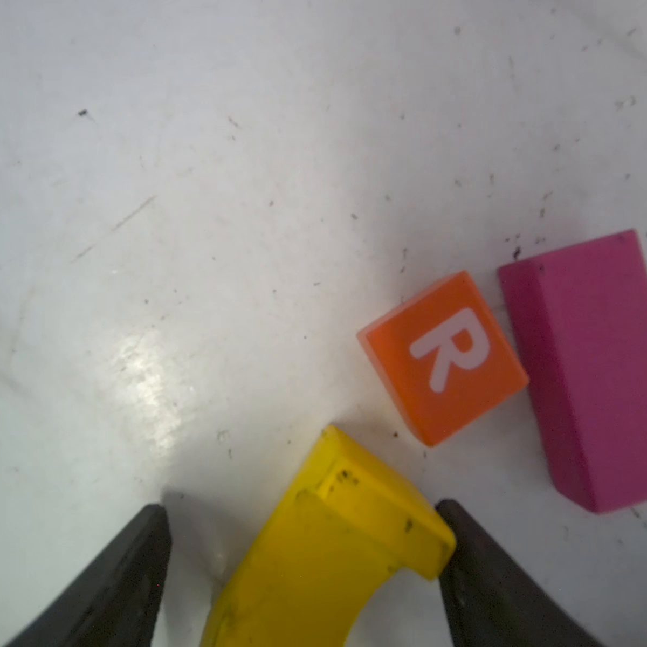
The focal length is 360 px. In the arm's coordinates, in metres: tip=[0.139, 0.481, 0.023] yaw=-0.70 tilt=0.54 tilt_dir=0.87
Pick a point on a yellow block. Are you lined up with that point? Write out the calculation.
Yellow block: pixel (335, 537)
Where the gripper would land: (293, 521)
Error right in the picture ≈ 0.009 m
Error up in the picture ≈ 0.004 m
Picture right, in the arm's axes = (cos(yaw), sin(yaw)) = (cos(-0.70), sin(-0.70)) = (0.765, -0.644)
Picture up, in the arm's axes = (-sin(yaw), cos(yaw)) = (0.644, 0.765)
Move = error right * picture right + error up * picture up = 0.009 * (0.765, -0.644) + 0.004 * (0.644, 0.765) = (0.009, -0.003) m
Target = tip + move = (0.139, 0.481) + (0.009, -0.003) = (0.148, 0.478) m
Distance to move = sqrt(0.009^2 + (-0.003)^2) = 0.009 m
Lined up (within 0.02 m)? 0.009 < 0.02, so yes
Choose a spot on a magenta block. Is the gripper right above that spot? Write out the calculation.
Magenta block: pixel (597, 369)
Where the gripper would land: (293, 521)
Error right in the picture ≈ 0.073 m
Error up in the picture ≈ 0.038 m
Picture right, in the arm's axes = (cos(yaw), sin(yaw)) = (cos(-0.70), sin(-0.70)) = (0.765, -0.644)
Picture up, in the arm's axes = (-sin(yaw), cos(yaw)) = (0.644, 0.765)
Move = error right * picture right + error up * picture up = 0.073 * (0.765, -0.644) + 0.038 * (0.644, 0.765) = (0.080, -0.018) m
Target = tip + move = (0.139, 0.481) + (0.080, -0.018) = (0.219, 0.463) m
Distance to move = sqrt(0.080^2 + (-0.018)^2) = 0.082 m
Lined up (within 0.02 m)? 0.082 >= 0.02, so no
